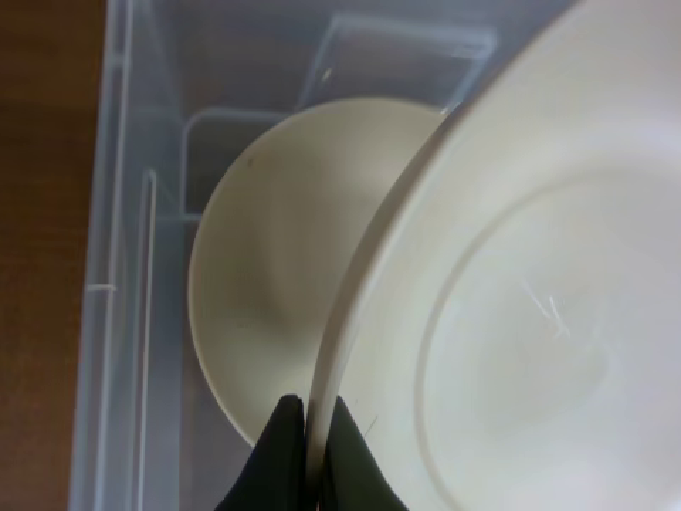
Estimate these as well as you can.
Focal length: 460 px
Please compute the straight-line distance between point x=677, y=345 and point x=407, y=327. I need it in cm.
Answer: Close to 9.7 cm.
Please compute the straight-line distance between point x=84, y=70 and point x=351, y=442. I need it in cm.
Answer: Close to 31.4 cm.
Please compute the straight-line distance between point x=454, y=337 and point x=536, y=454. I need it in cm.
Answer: Close to 5.3 cm.
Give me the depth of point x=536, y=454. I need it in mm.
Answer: I'd estimate 148 mm.
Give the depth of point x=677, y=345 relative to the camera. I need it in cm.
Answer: The depth is 15.4 cm.
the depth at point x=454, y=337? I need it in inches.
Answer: Approximately 5.2 in.
